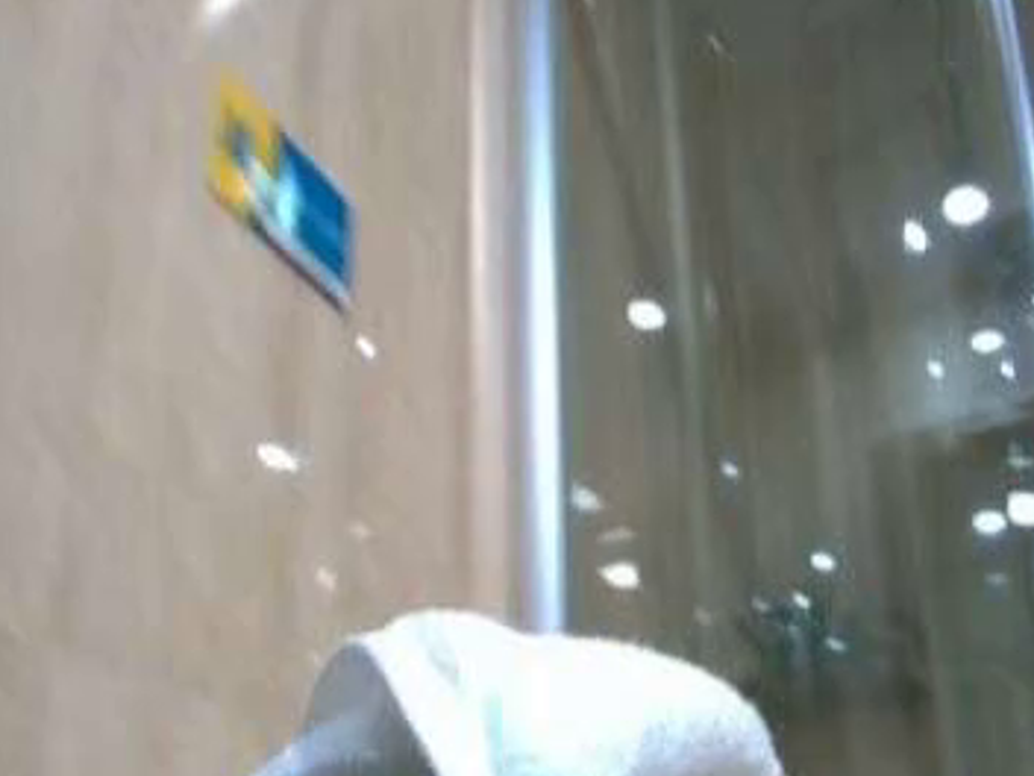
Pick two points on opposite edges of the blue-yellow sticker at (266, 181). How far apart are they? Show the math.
Physical size ≈ 11.0 cm
Edge pixels: (216, 127), (350, 271)
Size in the image = √((350 - 216)² + (271 - 127)²) = 197 px
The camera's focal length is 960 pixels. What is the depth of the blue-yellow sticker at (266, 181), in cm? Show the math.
Depth = focal length · physical size / size in the image = 960 · 11.0 / 197 = 53.6 cm
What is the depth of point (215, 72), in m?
0.535
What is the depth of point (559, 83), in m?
0.921
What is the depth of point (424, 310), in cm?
68.7
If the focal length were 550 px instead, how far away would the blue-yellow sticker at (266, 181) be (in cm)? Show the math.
Depth = focal length · physical size / size in the image = 550 · 11.0 / 197 = 30.7 cm
